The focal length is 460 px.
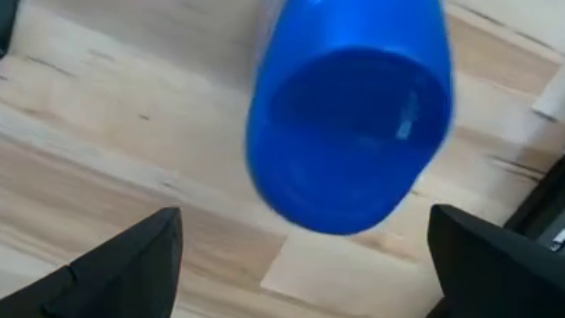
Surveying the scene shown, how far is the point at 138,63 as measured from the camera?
180 millimetres

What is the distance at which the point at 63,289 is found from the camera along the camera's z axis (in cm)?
6.5

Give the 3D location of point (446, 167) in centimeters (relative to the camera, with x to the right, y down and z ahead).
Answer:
(7.4, 0.4, 20.6)

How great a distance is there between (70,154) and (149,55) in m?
0.060

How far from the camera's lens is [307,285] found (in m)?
0.237

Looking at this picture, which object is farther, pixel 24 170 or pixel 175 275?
pixel 24 170

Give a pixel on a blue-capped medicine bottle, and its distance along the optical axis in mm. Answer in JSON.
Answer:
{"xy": [352, 83], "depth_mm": 106}

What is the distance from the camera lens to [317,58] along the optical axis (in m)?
0.101

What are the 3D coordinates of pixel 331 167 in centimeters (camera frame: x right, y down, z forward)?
(1.2, 0.2, 11.6)

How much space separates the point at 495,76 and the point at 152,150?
0.149 meters

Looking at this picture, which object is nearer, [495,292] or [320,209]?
[495,292]

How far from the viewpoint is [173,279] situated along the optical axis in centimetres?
9.6

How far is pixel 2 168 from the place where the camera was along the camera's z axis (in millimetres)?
199

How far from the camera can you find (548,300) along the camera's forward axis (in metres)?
0.070

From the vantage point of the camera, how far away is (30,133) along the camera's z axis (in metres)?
0.192

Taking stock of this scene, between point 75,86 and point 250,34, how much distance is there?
0.076m

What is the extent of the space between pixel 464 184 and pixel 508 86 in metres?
0.048

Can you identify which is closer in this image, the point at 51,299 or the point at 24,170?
the point at 51,299
